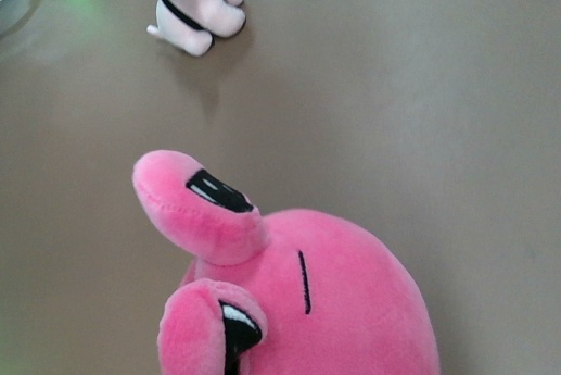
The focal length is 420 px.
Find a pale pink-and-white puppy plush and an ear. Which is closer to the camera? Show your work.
Pale pink-and-white puppy plush: at (198, 10), depth: about 52.7 cm
Ear: at (203, 214), depth: about 15.4 cm
Compare the depths: 15.4 < 52.7
Closer to the camera: ear
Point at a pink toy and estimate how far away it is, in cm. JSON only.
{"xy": [335, 311], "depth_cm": 16.9}
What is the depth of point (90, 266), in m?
0.53
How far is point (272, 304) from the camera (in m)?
0.17
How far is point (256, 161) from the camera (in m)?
0.47
